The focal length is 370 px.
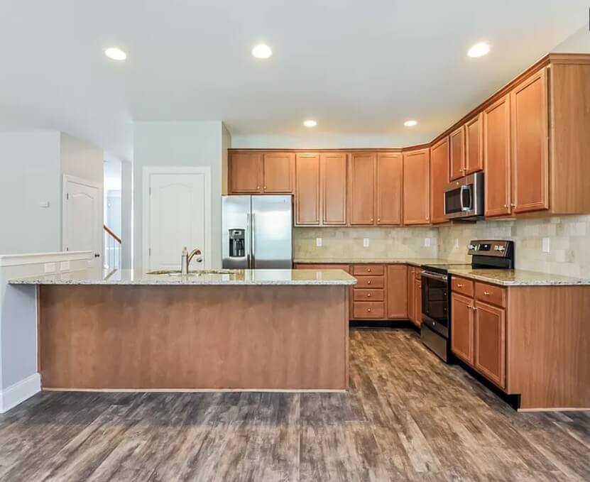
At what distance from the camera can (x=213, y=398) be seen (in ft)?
8.89

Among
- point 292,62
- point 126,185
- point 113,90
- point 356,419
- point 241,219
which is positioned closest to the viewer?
point 356,419

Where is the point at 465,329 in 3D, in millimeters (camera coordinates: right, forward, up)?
(1432, 3143, -746)

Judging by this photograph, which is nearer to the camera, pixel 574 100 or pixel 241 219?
pixel 574 100

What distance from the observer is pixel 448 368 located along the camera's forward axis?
3.36 m

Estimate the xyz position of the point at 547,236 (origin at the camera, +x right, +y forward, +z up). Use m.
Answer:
(2.05, 3.03, 0.03)

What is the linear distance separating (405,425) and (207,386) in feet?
4.71

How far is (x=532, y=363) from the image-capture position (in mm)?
2525

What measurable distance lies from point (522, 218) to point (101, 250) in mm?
5915

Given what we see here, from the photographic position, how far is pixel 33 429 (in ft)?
7.47

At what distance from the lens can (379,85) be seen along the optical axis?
137 inches

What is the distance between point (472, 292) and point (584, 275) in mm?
740

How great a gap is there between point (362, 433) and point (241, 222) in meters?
2.83

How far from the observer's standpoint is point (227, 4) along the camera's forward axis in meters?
2.28

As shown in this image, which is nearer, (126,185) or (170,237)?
(170,237)

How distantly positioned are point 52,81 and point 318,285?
120 inches

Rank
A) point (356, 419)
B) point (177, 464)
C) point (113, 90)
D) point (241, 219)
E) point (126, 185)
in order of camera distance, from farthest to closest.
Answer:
point (126, 185)
point (241, 219)
point (113, 90)
point (356, 419)
point (177, 464)

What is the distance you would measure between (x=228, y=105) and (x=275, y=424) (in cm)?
311

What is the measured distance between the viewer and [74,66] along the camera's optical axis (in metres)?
3.11

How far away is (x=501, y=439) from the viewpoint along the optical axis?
2174 mm

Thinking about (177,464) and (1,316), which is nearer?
(177,464)

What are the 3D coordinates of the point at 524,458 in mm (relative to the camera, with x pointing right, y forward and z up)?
(1218, 1986, -1154)

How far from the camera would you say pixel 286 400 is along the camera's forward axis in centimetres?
267
